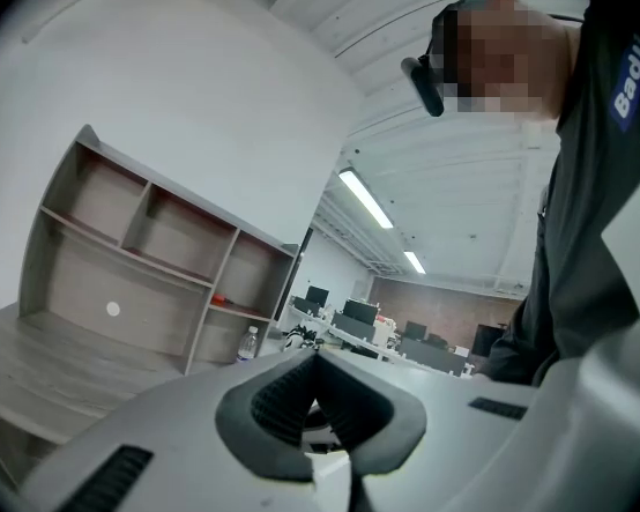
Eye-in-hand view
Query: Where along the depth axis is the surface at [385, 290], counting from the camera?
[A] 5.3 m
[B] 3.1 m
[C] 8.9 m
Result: A
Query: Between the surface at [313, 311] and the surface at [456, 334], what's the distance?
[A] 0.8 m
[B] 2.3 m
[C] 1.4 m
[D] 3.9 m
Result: D
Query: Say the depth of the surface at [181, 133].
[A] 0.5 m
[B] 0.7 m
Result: A
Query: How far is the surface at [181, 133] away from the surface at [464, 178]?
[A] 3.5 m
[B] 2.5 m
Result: B
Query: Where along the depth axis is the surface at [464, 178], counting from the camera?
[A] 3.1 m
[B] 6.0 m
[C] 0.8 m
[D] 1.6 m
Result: D
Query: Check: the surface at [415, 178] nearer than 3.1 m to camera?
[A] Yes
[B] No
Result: A
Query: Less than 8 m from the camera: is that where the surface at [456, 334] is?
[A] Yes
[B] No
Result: A
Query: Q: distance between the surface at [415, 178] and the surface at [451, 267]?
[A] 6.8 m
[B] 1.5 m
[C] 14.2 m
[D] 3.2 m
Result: D
